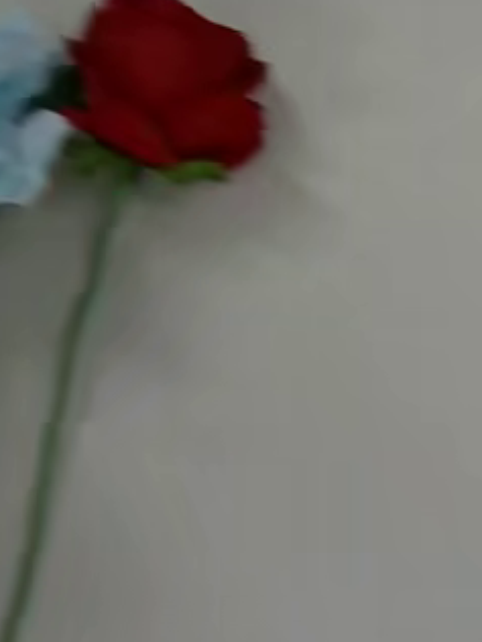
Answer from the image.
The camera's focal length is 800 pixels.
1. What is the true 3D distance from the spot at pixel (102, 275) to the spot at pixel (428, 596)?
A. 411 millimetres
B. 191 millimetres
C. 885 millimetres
B
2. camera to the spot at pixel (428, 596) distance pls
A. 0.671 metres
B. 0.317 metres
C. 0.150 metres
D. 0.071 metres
B
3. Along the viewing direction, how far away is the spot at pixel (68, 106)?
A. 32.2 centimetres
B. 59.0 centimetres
A
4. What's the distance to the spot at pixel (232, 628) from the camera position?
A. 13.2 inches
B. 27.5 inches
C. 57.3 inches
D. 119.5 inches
A
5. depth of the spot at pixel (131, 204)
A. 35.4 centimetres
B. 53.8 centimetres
A
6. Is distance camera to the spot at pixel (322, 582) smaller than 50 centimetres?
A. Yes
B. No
A
